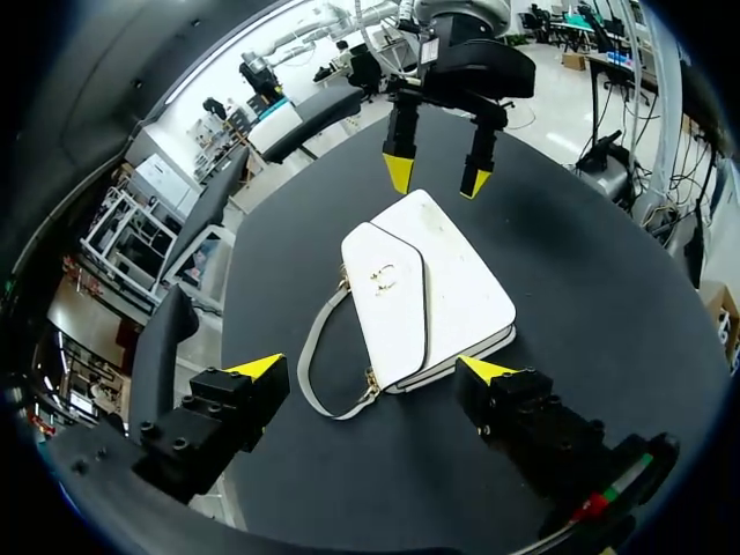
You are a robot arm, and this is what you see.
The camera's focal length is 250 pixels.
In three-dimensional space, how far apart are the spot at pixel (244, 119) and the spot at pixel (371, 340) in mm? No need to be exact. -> 5425
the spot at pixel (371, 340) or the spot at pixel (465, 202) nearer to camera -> spot at pixel (371, 340)
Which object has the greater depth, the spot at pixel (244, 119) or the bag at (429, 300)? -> spot at pixel (244, 119)
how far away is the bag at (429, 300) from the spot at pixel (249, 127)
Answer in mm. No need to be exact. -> 5417
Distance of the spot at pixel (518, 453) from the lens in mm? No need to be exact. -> 46
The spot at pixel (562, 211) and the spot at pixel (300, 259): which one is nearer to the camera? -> spot at pixel (562, 211)
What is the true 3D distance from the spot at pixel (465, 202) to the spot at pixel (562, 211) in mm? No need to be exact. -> 143
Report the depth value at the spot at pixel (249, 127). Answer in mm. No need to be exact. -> 3917
